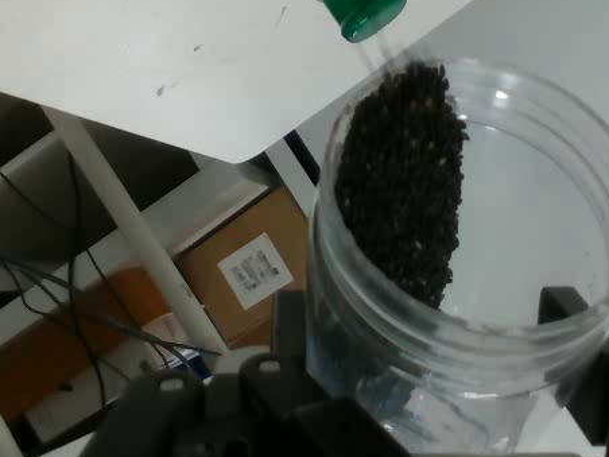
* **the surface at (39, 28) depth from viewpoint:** 16.7 in
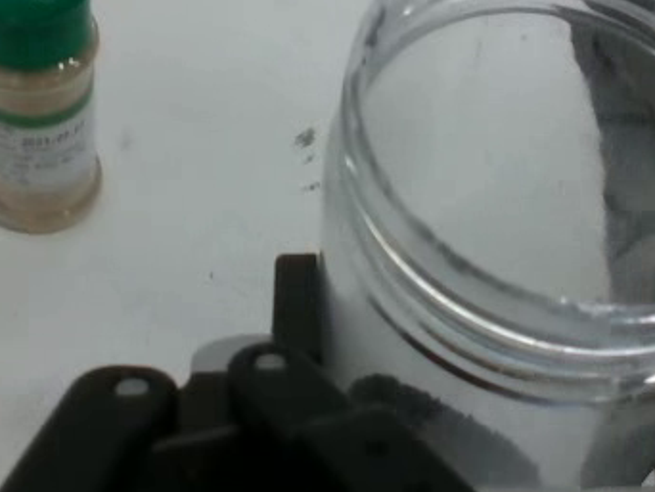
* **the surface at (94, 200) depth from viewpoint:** 14.6 in
